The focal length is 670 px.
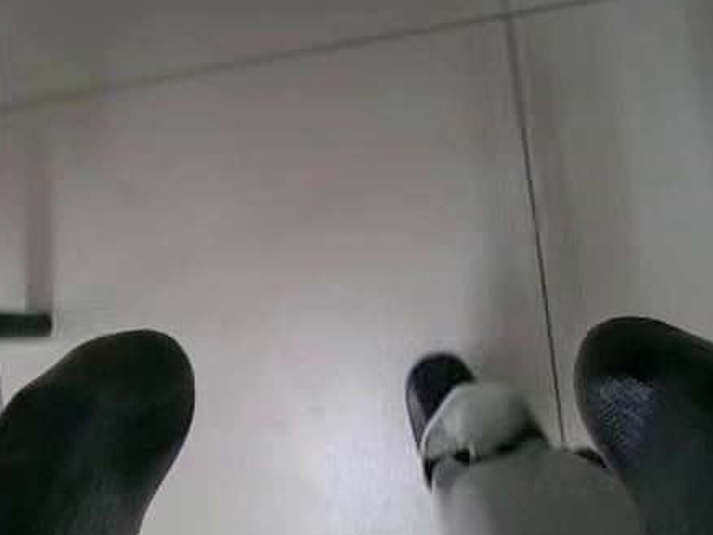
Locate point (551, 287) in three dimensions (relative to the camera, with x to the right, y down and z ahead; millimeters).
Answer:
(179, 18, 617)

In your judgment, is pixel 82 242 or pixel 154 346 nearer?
pixel 154 346

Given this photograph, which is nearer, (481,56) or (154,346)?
(154,346)

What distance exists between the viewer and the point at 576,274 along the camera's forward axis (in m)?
0.62

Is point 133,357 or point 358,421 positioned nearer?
point 133,357

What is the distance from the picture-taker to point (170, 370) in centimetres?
9.3

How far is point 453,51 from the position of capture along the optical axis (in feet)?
2.11

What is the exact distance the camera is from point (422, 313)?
634mm

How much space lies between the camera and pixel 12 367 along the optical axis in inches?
27.27

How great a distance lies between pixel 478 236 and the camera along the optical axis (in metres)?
0.63

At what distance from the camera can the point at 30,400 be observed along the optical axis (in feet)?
0.24

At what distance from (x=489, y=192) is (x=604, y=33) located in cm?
17.7

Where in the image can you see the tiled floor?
(293, 211)

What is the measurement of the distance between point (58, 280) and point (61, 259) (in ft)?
0.07

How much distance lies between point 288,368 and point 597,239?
315mm

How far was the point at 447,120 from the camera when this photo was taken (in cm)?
64.3

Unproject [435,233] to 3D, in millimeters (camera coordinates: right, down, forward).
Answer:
(75, -32, 638)

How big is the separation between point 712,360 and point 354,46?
0.62 m
